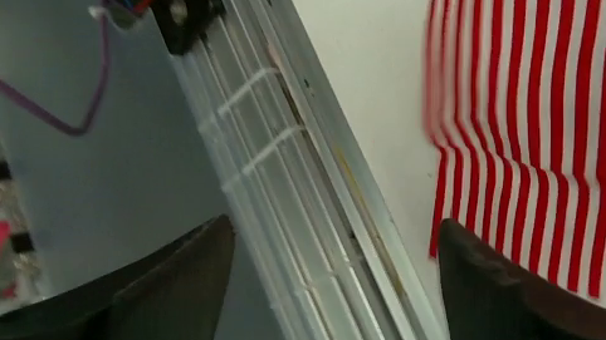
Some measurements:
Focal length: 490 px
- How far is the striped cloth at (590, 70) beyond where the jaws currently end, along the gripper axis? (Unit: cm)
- 9.5 centimeters
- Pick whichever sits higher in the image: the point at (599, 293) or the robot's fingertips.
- The robot's fingertips
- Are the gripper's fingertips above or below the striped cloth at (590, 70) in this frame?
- Below
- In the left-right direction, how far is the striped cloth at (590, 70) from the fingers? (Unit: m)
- Right 0.111 meters
